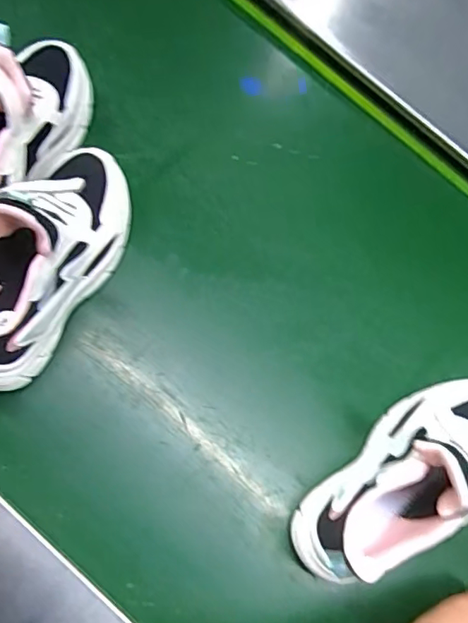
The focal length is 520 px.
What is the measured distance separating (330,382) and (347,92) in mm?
317

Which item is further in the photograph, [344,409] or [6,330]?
[344,409]

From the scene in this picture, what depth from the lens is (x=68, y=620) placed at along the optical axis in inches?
15.61

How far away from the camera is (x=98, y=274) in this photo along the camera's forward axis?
1.659ft

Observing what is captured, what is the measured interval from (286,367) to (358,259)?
141mm

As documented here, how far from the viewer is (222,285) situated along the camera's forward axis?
0.538 m

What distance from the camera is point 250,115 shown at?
1.987 ft

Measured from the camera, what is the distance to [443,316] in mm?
561

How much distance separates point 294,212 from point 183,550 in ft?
1.182

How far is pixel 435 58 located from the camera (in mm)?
642

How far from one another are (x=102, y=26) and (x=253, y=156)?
227 millimetres

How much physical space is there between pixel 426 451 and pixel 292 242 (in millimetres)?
257

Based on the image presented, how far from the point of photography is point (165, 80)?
0.606 meters

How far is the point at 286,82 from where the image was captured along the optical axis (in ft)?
2.032

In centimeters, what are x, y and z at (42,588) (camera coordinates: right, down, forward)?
(-16.2, 23.3, 40.1)

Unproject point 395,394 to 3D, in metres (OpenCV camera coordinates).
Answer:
(0.161, 0.085, 0.532)

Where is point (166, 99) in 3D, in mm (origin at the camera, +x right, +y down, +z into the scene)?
(-74, -221, 598)

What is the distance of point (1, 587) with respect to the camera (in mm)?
397

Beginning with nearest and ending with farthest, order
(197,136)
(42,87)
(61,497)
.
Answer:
(61,497)
(42,87)
(197,136)

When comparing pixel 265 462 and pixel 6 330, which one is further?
pixel 265 462

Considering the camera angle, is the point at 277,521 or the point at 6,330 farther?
the point at 277,521

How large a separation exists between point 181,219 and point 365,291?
202 millimetres

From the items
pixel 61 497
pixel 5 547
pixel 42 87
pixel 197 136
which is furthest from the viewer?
pixel 197 136
